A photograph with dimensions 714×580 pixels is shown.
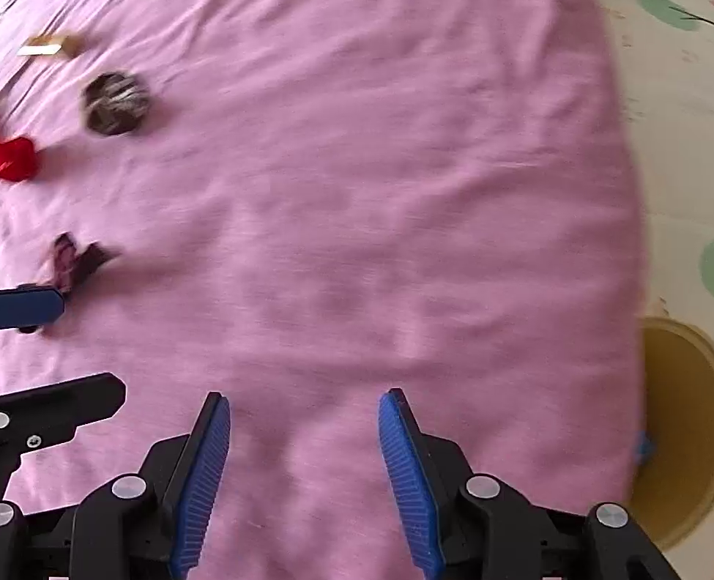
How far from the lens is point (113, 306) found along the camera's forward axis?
28.7 cm

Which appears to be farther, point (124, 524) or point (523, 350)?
point (523, 350)

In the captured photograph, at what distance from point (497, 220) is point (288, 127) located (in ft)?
0.514

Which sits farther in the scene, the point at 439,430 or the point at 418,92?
the point at 418,92

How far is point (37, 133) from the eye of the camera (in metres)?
0.379

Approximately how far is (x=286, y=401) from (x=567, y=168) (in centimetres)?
22.6

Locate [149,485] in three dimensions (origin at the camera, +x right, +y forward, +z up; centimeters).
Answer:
(-3.9, 7.4, -3.8)

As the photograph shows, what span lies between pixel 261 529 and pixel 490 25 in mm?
385

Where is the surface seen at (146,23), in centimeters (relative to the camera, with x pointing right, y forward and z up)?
(-21.7, 38.4, 29.1)

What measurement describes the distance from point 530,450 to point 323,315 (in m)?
0.140

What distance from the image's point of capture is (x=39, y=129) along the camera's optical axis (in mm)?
380

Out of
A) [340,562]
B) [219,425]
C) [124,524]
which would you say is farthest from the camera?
[340,562]

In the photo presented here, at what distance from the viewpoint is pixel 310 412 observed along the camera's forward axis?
24.3 centimetres

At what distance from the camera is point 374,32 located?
0.313m

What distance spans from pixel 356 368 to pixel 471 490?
169 millimetres

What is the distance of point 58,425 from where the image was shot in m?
0.110

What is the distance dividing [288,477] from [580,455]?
6.47 inches

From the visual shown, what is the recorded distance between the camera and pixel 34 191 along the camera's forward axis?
0.352 m

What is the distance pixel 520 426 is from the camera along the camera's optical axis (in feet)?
0.739

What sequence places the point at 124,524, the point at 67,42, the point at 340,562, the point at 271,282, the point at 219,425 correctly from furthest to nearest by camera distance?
the point at 67,42, the point at 271,282, the point at 340,562, the point at 219,425, the point at 124,524

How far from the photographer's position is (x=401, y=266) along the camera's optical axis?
0.851ft

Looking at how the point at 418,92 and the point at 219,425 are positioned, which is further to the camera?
the point at 418,92

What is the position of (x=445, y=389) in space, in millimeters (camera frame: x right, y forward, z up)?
(48, 236, -53)
